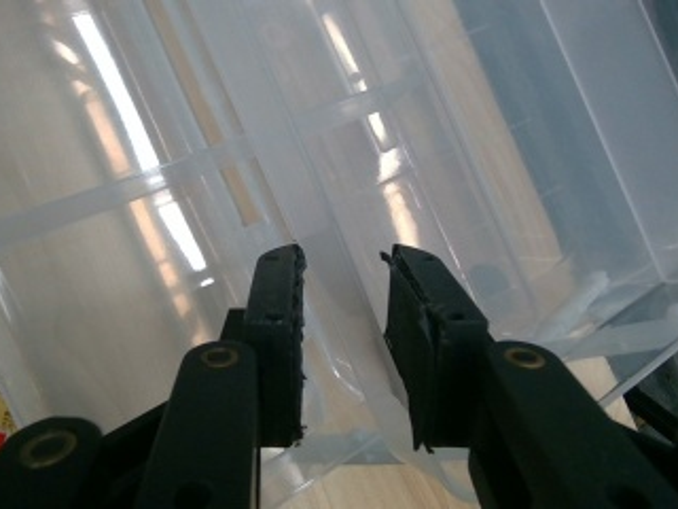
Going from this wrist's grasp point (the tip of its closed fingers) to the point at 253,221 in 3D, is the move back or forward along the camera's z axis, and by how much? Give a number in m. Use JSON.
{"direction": "forward", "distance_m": 0.167}

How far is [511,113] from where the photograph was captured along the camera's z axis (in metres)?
0.36

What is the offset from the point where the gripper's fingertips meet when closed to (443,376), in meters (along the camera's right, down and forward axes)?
(0.016, 0.014, -0.035)

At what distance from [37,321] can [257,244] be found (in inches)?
4.92

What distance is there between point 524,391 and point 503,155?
324mm

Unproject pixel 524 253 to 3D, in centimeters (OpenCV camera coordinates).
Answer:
(13.9, -0.1, 35.7)

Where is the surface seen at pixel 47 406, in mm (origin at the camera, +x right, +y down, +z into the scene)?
(-149, 78, 224)

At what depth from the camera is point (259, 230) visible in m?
0.28

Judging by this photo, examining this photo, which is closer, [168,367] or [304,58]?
[168,367]

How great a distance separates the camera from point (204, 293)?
0.863 feet

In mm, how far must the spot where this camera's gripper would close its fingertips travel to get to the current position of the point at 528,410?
58

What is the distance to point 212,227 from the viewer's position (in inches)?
10.64

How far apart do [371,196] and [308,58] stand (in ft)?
0.33

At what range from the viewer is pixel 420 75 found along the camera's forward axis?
343 mm

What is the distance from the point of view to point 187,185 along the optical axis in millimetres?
267

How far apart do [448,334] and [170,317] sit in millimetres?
211

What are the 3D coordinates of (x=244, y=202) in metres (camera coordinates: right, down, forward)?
(-0.058, -0.032, 0.279)

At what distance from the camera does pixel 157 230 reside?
25.7 centimetres

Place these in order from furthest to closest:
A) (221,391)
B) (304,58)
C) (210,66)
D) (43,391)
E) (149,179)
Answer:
1. (304,58)
2. (210,66)
3. (149,179)
4. (43,391)
5. (221,391)

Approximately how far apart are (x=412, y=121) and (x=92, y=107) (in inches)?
8.25

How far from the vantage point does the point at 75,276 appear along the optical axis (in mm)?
236

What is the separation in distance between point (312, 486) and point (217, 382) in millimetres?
242

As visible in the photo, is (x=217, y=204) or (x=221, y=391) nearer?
(x=221, y=391)

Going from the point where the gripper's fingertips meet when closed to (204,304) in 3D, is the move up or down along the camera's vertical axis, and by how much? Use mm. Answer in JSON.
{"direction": "down", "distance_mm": 22}

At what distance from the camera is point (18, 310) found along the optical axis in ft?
0.74

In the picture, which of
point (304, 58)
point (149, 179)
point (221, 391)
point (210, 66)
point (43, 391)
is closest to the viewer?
point (221, 391)

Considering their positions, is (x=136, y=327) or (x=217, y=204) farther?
(x=217, y=204)
